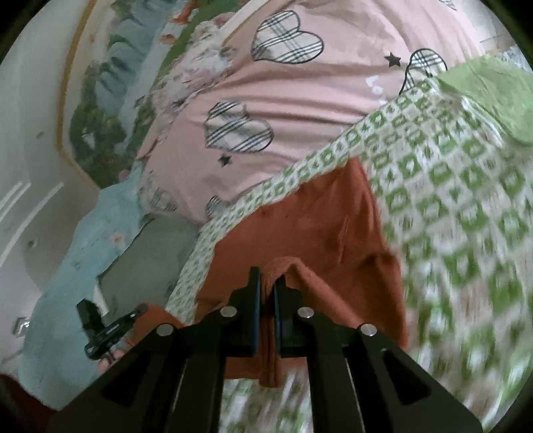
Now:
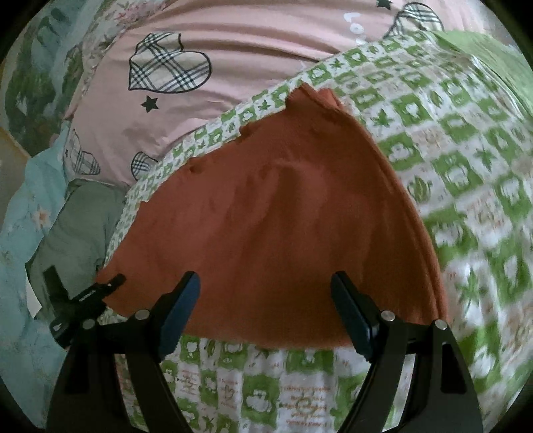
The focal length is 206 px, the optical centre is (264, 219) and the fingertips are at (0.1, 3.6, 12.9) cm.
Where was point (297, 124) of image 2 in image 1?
[336, 185]
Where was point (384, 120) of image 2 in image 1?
[391, 178]
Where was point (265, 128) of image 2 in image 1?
[315, 187]
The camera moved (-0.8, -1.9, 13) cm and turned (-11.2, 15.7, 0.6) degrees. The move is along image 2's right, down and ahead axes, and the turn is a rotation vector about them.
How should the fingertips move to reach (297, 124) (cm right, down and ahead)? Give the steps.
Match in image 1: (336, 185)
Lens distortion: too large to triangulate
Depth: about 22.6 cm
Right of the camera: about 4.0 cm
Down from the camera: about -11.5 cm
From the fingertips = (right, down, depth) - fingertips = (4.0, -11.5, 22.6) - (0.1, 3.6, 12.9) = (3.9, -15.1, 9.7) cm
Would closing now pinch that exact spot? no
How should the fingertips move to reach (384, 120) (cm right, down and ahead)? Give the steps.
Match in image 1: (391, 178)
Lens distortion: significant, but it mostly cancels in the depth
With the camera's turn undone = (391, 178) rotated by (11.2, -15.7, -0.6) degrees = (327, 140)
Disparity in x = 327 - 384 = -57 px
Pixels from centre = 327 - 264 = 63 px
Depth = (focal length * move right - pixels from centre * move ahead) / disparity = (206 * (-0.8) - 63 * 13) / (-57) = (-164.8 - 819) / (-57) = -983.8 / (-57) = 17.3 cm
Right of the camera: about 12.8 cm
Down from the camera: about -10.6 cm
From the fingertips = (right, down, depth) - fingertips = (12.8, -10.6, 17.3) - (0.1, 3.6, 12.9) = (12.7, -14.2, 4.4) cm
Would closing now pinch that exact spot? no
